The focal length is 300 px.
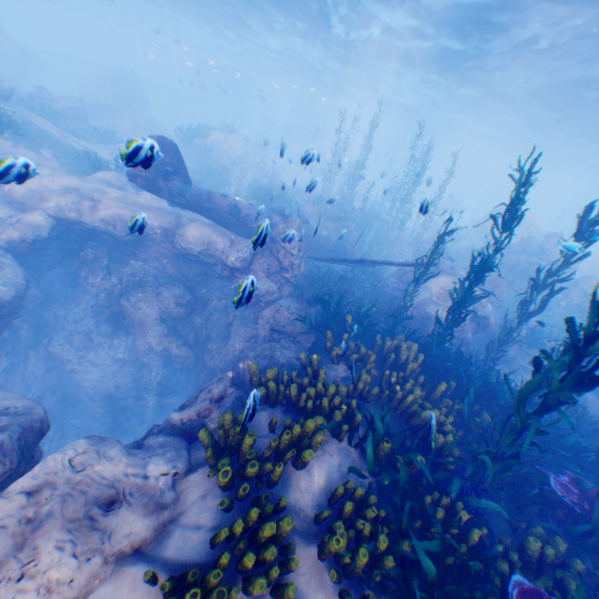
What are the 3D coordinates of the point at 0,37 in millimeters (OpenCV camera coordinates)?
(-31388, -27459, 31438)

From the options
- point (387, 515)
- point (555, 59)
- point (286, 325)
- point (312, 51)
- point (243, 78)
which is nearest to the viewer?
point (387, 515)

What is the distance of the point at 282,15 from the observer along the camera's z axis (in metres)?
23.5

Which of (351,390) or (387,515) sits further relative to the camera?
(351,390)

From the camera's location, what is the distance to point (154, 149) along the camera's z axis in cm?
448

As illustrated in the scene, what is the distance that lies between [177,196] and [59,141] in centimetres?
942

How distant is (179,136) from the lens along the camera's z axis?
2472 cm

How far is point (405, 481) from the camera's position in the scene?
4.42 metres

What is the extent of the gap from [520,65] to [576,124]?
37.5ft

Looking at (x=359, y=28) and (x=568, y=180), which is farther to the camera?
(x=568, y=180)

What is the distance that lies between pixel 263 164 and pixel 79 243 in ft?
67.8

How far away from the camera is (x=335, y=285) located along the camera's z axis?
1248 cm

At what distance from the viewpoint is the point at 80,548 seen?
3188mm

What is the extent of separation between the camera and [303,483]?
14.4 feet

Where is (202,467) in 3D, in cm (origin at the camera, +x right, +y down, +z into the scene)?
(-140, 243, 434)

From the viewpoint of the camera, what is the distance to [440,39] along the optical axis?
61.5 feet

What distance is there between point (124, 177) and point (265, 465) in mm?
15300

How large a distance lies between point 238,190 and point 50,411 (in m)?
15.7

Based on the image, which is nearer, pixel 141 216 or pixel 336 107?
pixel 141 216

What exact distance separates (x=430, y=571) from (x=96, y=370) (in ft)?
43.0

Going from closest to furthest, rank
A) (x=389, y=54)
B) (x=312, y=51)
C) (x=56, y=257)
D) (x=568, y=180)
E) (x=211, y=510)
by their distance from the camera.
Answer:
(x=211, y=510), (x=56, y=257), (x=389, y=54), (x=312, y=51), (x=568, y=180)

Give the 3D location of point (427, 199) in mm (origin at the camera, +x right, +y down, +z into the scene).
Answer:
(2404, -1876, 5637)

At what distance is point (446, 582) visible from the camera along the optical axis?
3.84 metres
